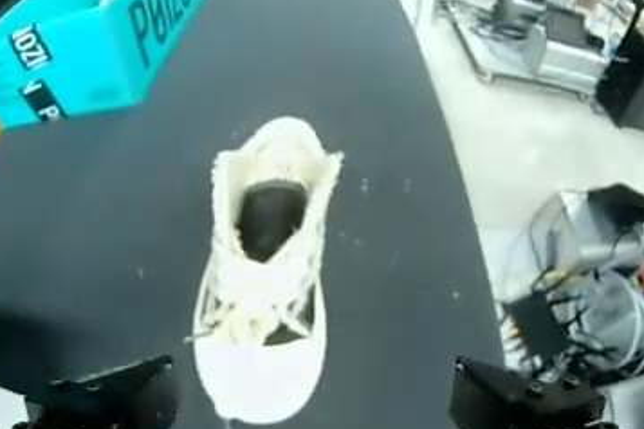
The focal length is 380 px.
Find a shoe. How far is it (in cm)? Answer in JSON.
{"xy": [258, 316], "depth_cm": 23.8}
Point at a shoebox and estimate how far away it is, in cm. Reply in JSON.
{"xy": [82, 45], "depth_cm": 36.0}
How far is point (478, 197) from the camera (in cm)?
130.3
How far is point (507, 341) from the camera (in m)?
0.911
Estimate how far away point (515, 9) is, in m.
1.737
